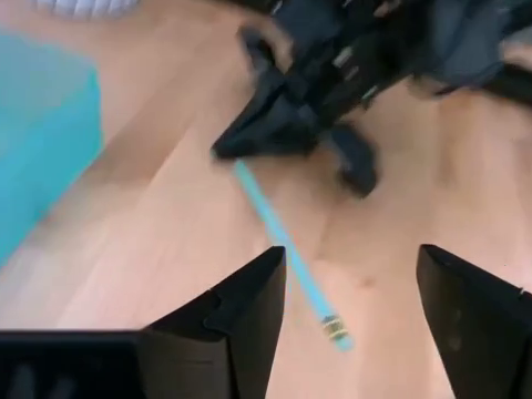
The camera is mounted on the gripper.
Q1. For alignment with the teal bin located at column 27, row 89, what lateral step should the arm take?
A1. Left by 23.4 cm

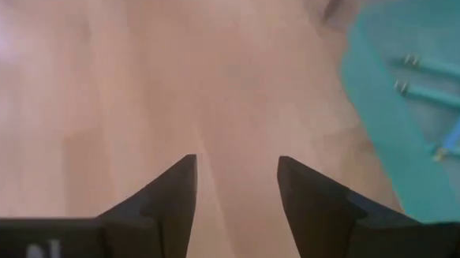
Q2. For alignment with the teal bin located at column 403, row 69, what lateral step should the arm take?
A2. Right by 16.7 cm

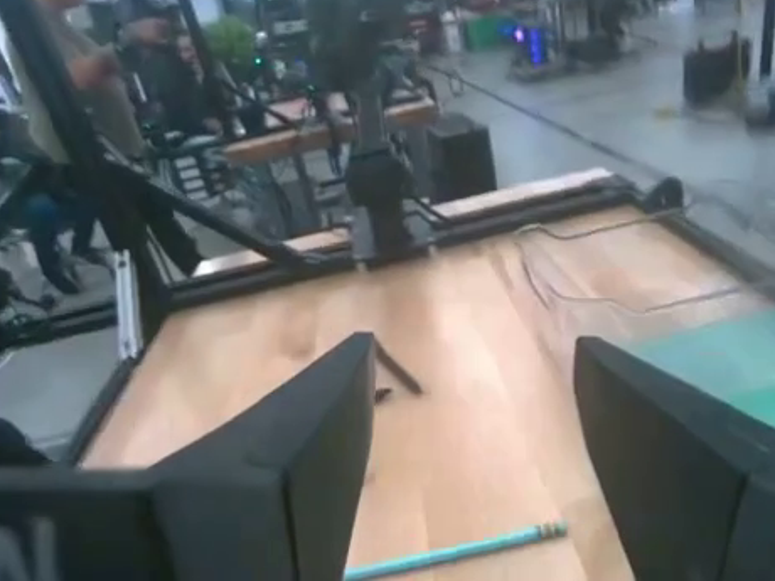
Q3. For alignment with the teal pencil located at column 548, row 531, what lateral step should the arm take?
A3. Right by 7.0 cm

